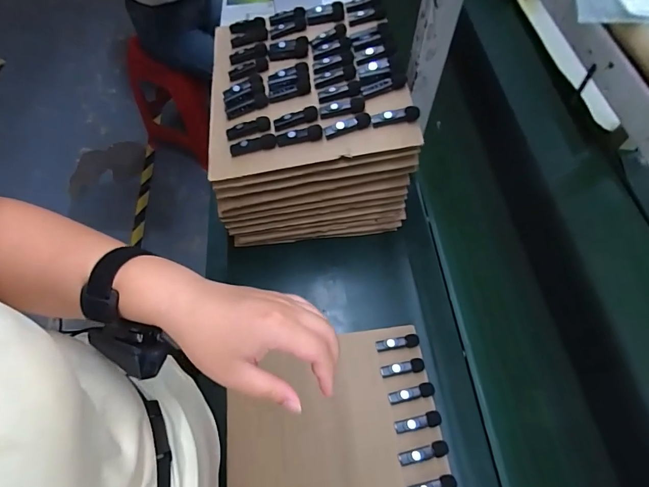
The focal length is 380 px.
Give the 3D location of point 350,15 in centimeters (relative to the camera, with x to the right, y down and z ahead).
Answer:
(4.3, -37.8, 63.1)

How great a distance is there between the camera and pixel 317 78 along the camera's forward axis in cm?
57.2

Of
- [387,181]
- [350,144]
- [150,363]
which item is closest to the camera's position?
[150,363]

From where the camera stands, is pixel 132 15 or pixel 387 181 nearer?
pixel 387 181

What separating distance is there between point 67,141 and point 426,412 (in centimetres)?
198.8

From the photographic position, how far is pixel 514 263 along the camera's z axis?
2.865 feet

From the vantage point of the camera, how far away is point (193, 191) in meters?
1.592

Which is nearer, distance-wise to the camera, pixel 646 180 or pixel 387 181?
pixel 387 181

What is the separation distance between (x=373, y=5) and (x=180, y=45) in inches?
36.83

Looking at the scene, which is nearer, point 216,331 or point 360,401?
point 216,331

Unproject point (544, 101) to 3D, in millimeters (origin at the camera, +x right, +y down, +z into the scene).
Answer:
(611, -394, 1061)

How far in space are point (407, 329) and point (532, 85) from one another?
2.841ft

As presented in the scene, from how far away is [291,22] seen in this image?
63.5 cm

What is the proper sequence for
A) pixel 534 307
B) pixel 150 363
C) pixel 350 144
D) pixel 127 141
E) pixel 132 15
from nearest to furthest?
pixel 150 363 < pixel 350 144 < pixel 534 307 < pixel 132 15 < pixel 127 141

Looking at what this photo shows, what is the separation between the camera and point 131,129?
178.4 centimetres

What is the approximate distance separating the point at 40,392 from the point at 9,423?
0.020 m

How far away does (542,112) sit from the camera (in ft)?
3.508

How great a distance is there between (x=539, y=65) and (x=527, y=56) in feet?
0.127

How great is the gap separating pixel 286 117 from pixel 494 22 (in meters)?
0.821

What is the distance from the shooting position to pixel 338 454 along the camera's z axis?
1.714 ft

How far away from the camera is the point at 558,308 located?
2.666 ft

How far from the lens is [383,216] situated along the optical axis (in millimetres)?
645

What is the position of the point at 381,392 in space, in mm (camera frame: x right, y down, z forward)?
(83, 216, 554)
